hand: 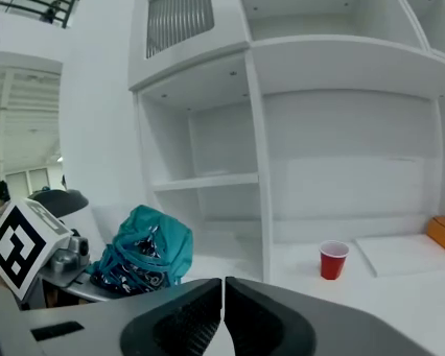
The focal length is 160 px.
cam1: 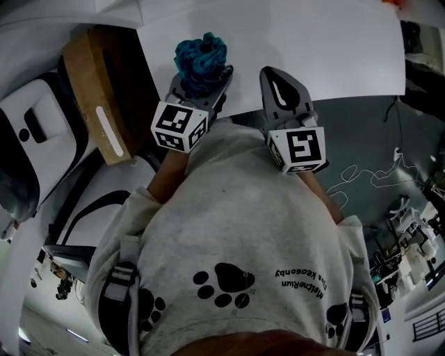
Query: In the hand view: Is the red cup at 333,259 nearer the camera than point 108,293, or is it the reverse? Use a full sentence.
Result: Between the red cup at 333,259 and point 108,293, the one that comes first in depth is point 108,293.
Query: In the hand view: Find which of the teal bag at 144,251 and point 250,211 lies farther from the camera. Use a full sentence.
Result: When the teal bag at 144,251 and point 250,211 are compared by camera distance, the farther is point 250,211.
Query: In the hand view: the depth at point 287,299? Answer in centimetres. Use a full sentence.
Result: The depth of point 287,299 is 6.4 cm.
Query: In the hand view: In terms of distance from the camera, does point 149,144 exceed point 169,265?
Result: Yes.
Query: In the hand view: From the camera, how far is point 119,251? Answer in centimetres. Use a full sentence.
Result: By my estimate, point 119,251 is 11.9 cm from the camera.
